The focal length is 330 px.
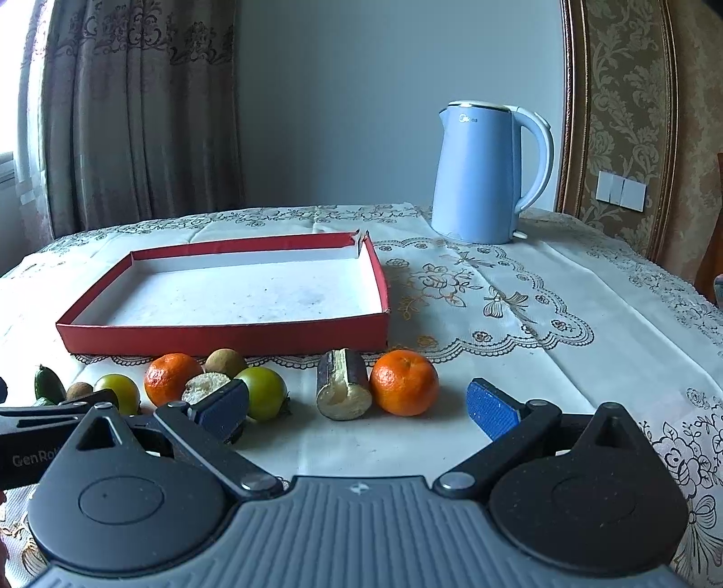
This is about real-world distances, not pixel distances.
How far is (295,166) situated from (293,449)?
122.3cm

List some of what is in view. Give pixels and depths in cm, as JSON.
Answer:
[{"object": "empty red tray", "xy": [226, 337], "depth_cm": 24.0}, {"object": "cut dark stub", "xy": [344, 385], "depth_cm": 19.5}, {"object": "blue kettle", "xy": [479, 176], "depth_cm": 47.7}, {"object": "tangerine", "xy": [403, 382], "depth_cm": 19.5}, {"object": "tablecloth", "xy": [520, 325], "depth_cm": 29.8}]

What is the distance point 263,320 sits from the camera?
0.995 feet

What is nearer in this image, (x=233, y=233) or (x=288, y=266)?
(x=288, y=266)

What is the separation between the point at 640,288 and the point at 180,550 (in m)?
0.580

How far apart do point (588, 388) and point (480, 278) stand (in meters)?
0.194

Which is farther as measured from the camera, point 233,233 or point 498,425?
point 233,233

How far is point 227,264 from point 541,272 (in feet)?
1.363

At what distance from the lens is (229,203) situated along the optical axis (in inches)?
52.55

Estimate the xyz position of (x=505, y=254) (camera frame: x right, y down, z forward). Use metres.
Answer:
(0.223, -0.070, 0.473)

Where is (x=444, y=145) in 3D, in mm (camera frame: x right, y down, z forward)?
(144, -259, 511)

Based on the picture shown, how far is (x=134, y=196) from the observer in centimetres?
82.9

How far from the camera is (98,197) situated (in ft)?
2.303

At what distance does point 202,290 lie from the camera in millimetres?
350

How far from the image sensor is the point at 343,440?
0.191m

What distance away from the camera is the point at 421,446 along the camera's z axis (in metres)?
0.186

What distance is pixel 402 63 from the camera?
3.113 ft

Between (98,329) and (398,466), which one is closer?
(398,466)
